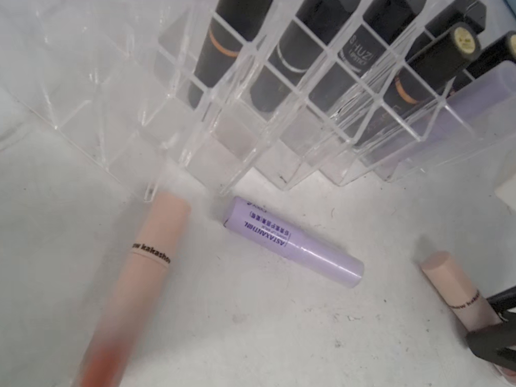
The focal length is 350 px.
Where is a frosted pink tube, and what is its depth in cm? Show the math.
Pixel: (131, 303)
Endpoints: (111, 294), (153, 312)
Size in the image = √((153 − 111)² + (312 − 294)²) = 46 px
Actual size ≈ 1.9 cm
Distance from the camera = focal length × actual size ÷ size in the image = 350 × 1.9 ÷ 46 = 14.5 cm
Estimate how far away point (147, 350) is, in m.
0.16
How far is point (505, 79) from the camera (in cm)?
15.5
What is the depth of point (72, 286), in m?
0.15
